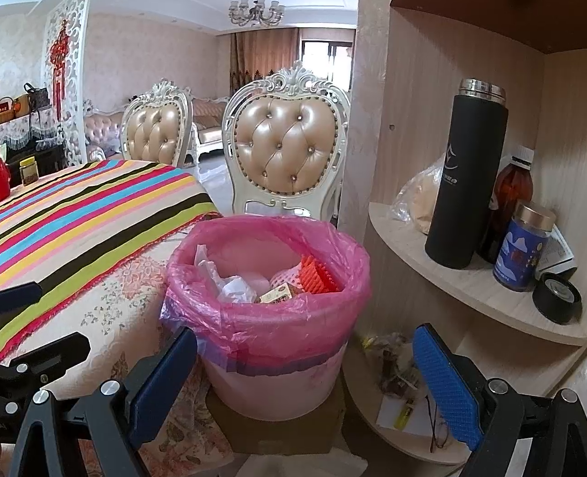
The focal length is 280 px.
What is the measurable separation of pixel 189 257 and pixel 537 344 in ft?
1.925

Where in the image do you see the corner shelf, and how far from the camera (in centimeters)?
(487, 289), 25.8 centimeters

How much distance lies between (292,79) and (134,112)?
1008mm

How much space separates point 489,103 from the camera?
0.210 m

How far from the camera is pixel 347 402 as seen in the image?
0.509m

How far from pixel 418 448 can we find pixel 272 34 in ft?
19.567

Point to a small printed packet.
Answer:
(275,294)

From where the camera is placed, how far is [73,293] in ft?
0.863

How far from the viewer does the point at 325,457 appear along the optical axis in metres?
0.451

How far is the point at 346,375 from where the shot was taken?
54.9 centimetres

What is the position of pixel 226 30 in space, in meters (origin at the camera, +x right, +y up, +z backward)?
(-1.339, 4.045, -4.248)

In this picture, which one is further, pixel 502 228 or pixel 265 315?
pixel 502 228

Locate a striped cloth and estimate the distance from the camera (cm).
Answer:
(77, 230), 41.1 cm

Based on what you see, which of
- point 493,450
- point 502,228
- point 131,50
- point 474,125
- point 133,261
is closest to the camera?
point 493,450

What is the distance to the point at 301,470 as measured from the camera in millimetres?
443

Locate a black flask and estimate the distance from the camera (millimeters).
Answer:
[464,180], 255 millimeters

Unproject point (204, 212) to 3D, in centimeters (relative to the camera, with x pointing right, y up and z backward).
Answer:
(-15.7, 4.7, -48.0)

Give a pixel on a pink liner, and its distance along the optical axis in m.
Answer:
(268, 317), 0.233 m

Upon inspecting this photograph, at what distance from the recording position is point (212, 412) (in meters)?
0.367

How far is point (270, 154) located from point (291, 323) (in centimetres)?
92.0

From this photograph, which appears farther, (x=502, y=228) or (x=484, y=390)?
(x=502, y=228)

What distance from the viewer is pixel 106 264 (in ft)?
1.059
